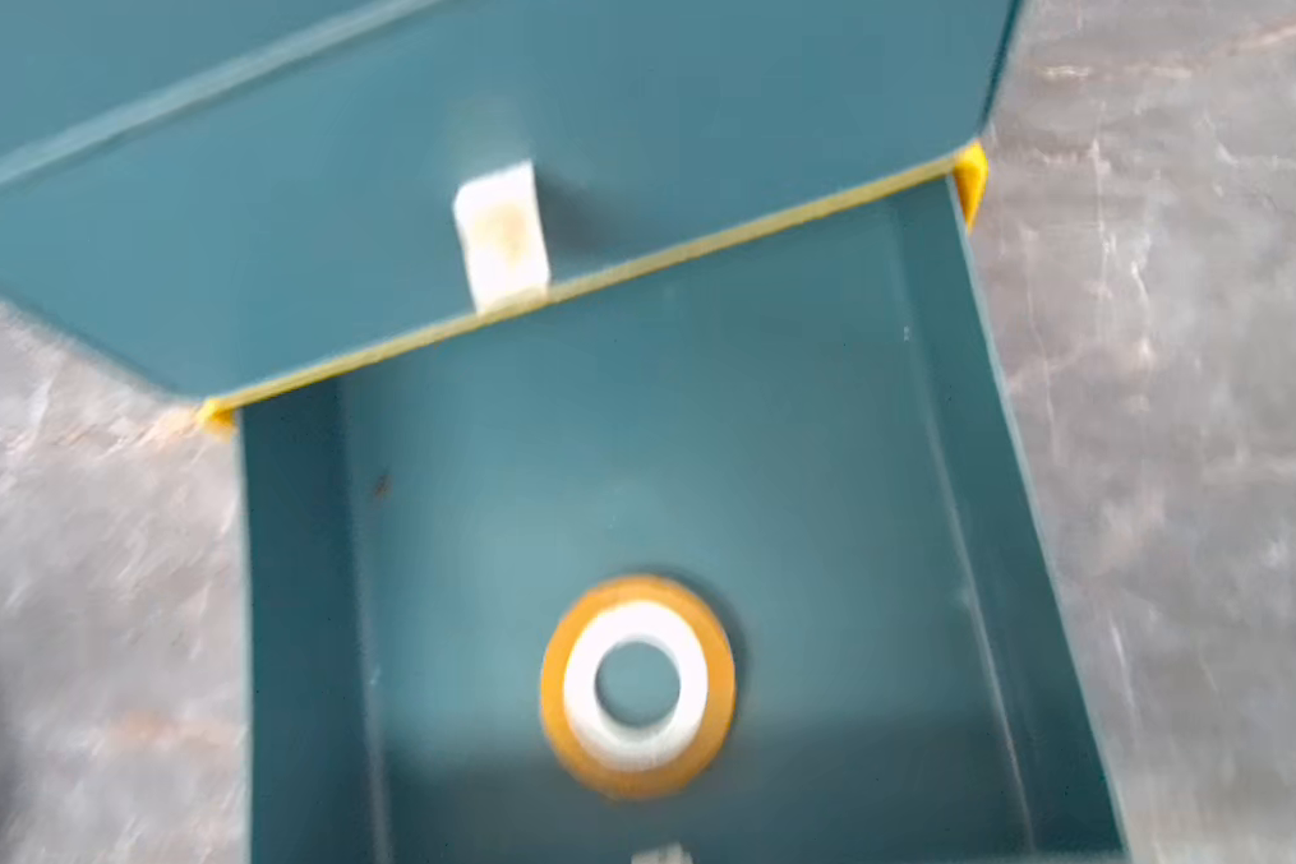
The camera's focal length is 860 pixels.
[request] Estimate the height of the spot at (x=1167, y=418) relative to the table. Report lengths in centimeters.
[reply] 0.0 cm
